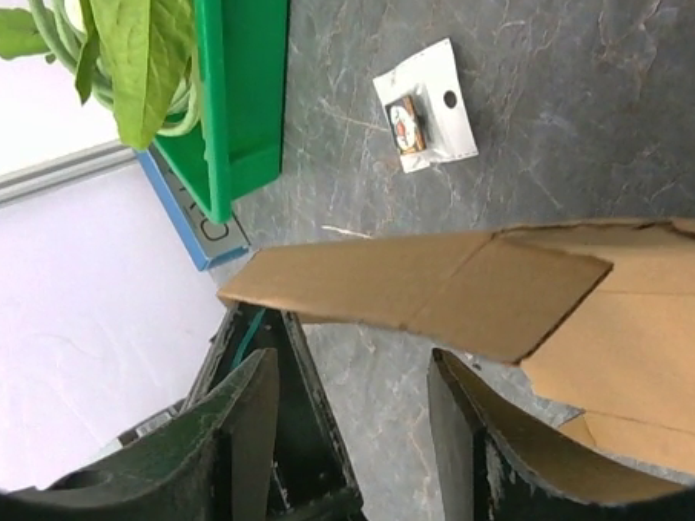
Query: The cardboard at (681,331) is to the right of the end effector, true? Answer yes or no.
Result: Yes.
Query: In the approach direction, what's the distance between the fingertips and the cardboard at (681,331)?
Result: Approx. 45 mm.
